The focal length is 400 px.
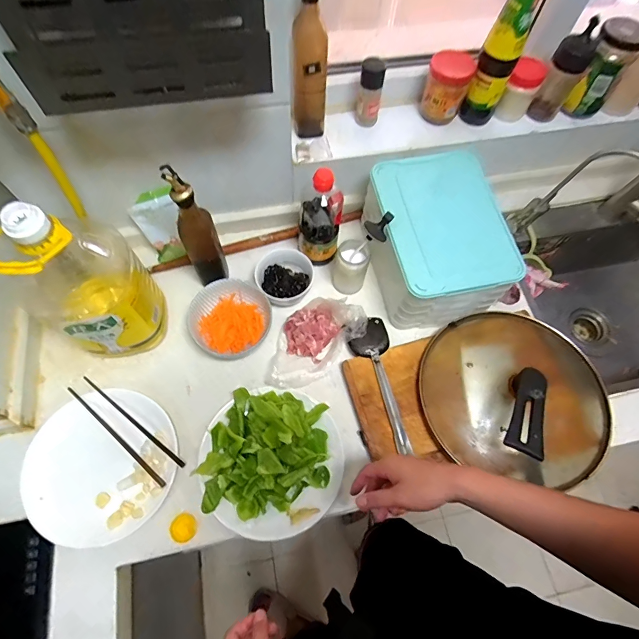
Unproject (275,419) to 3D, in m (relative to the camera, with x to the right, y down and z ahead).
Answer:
(-0.073, 0.164, 0.654)

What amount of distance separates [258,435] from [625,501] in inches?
62.84

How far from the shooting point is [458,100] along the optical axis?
76.2 cm

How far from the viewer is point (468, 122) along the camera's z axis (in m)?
0.83

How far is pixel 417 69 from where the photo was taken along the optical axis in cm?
79.8

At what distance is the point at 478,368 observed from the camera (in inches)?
27.79

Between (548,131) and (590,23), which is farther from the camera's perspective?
(548,131)

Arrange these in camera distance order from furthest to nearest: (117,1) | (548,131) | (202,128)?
(548,131) > (202,128) > (117,1)

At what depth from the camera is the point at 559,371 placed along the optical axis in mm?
733

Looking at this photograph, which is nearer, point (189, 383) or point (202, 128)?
point (202, 128)

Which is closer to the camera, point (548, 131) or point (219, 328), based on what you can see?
point (219, 328)

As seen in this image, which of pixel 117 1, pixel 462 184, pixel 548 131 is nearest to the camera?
pixel 117 1

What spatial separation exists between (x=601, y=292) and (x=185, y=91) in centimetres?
114.5

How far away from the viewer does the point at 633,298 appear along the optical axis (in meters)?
1.09

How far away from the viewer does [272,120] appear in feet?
2.17

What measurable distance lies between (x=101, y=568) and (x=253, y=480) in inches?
10.56

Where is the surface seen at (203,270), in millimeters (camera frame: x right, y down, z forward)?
(-215, -91, 741)

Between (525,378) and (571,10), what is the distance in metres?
0.69

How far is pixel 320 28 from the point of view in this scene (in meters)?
0.62

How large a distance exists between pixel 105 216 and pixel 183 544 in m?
0.59

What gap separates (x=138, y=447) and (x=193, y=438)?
0.09 metres

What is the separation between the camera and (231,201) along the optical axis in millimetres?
799

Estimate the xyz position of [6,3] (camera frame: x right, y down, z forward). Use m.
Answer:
(-0.318, -0.320, 0.404)
